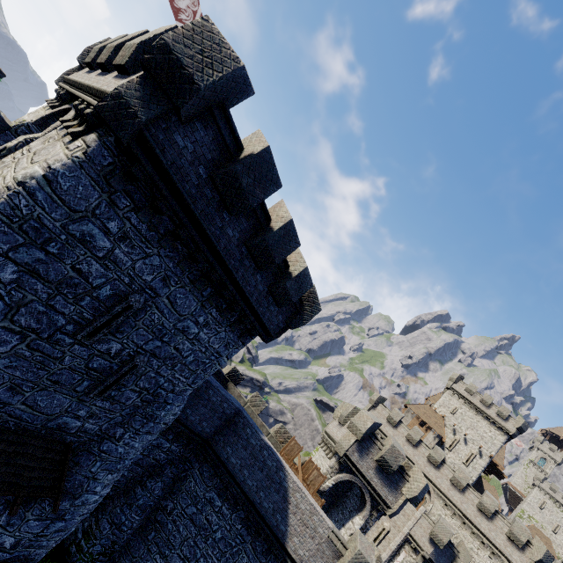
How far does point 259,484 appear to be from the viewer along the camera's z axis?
53.9ft

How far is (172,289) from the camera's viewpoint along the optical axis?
30.6 ft

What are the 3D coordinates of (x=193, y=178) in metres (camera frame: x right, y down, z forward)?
(-2.33, -2.72, 7.41)

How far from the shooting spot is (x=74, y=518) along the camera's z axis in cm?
1063

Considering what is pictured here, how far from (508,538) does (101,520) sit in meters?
38.7

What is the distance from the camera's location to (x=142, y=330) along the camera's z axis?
9.40 meters

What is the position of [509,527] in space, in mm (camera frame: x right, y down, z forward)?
(24011, 25862, 29609)

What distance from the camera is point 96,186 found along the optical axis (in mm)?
6629

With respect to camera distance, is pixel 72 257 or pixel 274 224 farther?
pixel 274 224

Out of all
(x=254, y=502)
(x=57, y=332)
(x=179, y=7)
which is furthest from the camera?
(x=254, y=502)

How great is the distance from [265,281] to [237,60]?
691cm

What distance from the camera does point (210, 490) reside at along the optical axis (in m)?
16.6

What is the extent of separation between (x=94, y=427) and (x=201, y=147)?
10.5 m

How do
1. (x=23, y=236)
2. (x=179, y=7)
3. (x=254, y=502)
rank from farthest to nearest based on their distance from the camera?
(x=254, y=502) > (x=179, y=7) > (x=23, y=236)

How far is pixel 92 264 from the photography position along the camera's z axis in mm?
7449

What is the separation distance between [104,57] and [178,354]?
10339 mm

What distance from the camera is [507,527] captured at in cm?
2970

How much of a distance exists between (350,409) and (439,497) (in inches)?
823

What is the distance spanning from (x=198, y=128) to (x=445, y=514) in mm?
44161

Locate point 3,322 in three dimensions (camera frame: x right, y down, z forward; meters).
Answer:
(-6.81, 1.00, 6.88)

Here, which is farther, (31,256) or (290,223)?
(290,223)

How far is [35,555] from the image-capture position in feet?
33.7
